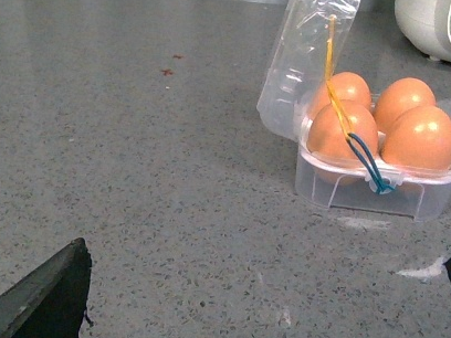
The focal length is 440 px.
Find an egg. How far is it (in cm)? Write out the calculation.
Location: (421, 138)
Opposite edges: (407, 172), (438, 107)
Span in pixels = √((438 - 407)² + (172 - 107)²) = 72 px
Real span ≈ 4.4 cm
Distance = focal length · real span / span in pixels = 440 · 4.4 / 72 = 26.9 cm
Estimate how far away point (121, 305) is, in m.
0.208
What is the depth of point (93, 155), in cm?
31.5
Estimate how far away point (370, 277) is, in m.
0.230
